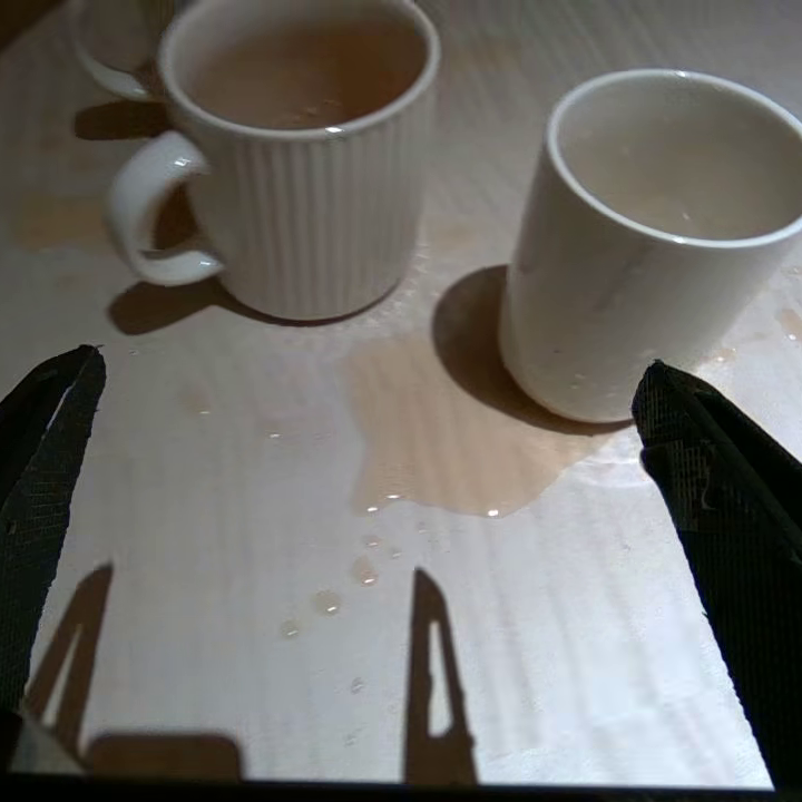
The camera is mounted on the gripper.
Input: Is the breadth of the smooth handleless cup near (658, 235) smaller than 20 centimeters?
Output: Yes.
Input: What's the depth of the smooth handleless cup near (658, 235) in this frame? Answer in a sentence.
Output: The distance from the camera to the smooth handleless cup near (658, 235) is 0.195 meters.
